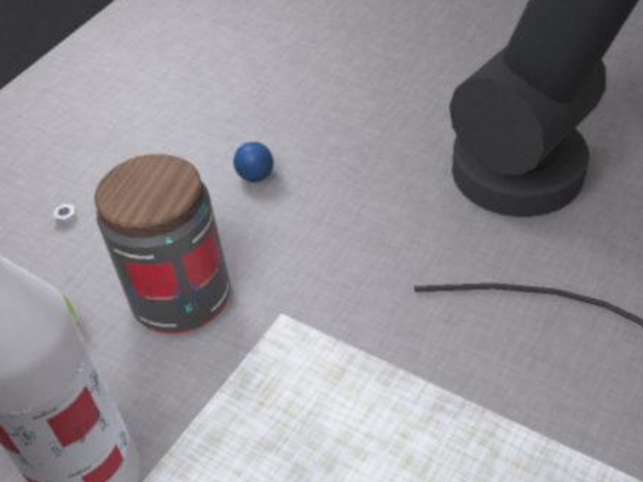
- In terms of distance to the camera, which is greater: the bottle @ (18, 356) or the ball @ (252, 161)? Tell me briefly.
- The ball is the farther one.
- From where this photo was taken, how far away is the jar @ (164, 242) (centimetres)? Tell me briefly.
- Close to 64.0 cm.
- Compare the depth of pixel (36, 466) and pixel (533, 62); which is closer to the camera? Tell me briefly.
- Pixel (36, 466).
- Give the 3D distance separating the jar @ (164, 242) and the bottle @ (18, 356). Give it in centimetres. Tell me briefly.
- roughly 18.5 cm
